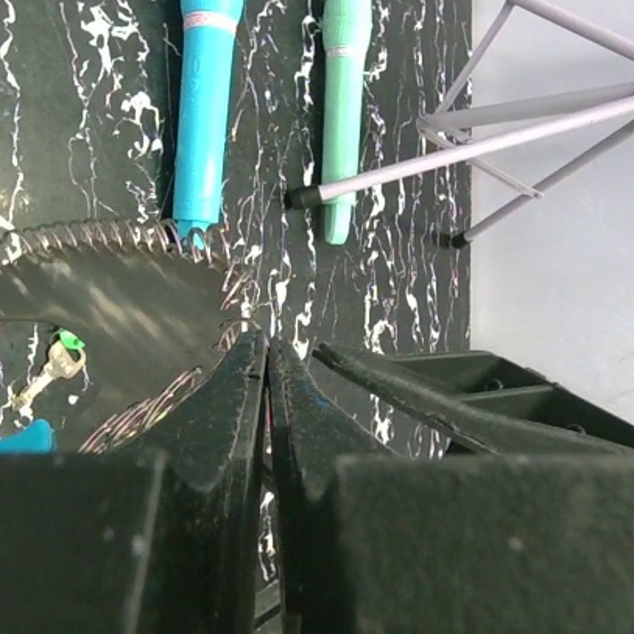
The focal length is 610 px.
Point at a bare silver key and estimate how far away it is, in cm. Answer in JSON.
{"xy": [61, 366], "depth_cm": 36.4}
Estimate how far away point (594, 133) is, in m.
0.780
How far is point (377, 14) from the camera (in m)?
0.645
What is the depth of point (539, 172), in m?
0.819
